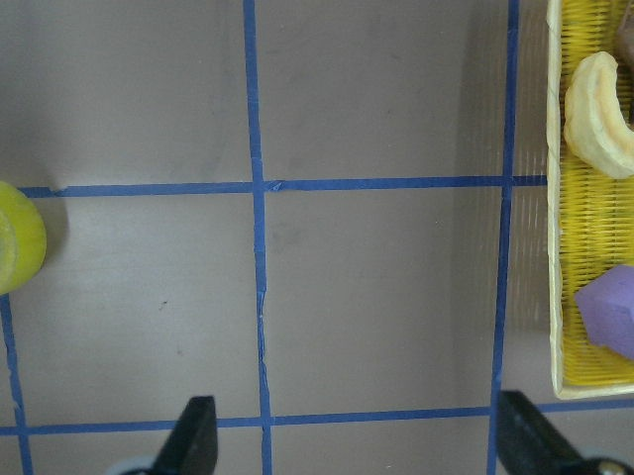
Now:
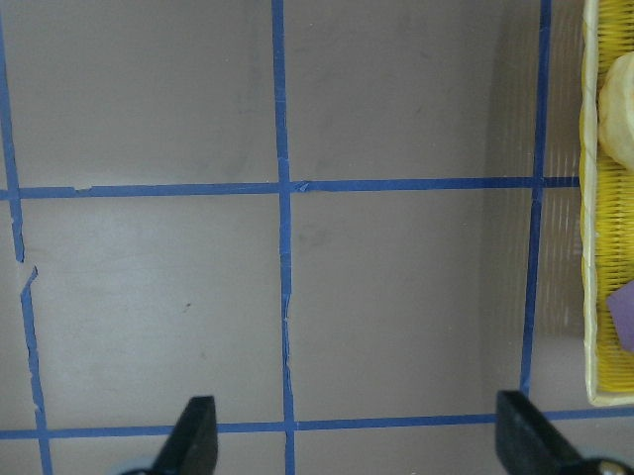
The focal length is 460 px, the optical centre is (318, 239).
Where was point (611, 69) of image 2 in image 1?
[577, 70]
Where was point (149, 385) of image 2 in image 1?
[126, 382]
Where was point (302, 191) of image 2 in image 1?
[276, 190]
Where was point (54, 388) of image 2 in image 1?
[33, 385]
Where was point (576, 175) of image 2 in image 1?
[544, 174]
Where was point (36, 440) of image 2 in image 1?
[15, 437]
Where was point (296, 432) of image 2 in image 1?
[273, 427]
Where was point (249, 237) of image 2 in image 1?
[223, 236]
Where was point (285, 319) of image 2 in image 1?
[261, 316]
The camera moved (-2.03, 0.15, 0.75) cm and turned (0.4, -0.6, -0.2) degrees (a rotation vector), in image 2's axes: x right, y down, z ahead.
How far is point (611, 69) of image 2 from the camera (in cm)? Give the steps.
Same point in image 1: (577, 70)
Lens distortion: small
Corrected for the turn = (577, 70) rotated by (-0.4, 0.6, 0.2) degrees = (583, 74)
Parallax in x = 583 - 611 = -28 px
Pixels from centre = 583 - 318 = 265 px
Depth = (focal length * move right - pixels from centre * move ahead) / parallax = (460 * (-2.03) - 265 * 0.75) / (-28) = (-933.8 - 198.75) / (-28) = -1132.55 / (-28) = 40.4 cm
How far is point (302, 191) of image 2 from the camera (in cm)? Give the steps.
Same point in image 1: (276, 190)
Lens distortion: small
Corrected for the turn = (276, 190) rotated by (-0.4, 0.6, 0.2) degrees = (281, 193)
Parallax in x = 281 - 302 = -21 px
Pixels from centre = 281 - 318 = -37 px
Depth = (focal length * move right - pixels from centre * move ahead) / parallax = (460 * (-2.03) - (-37) * 0.75) / (-21) = (-933.8 - (-27.75)) / (-21) = -906.05 / (-21) = 43.1 cm
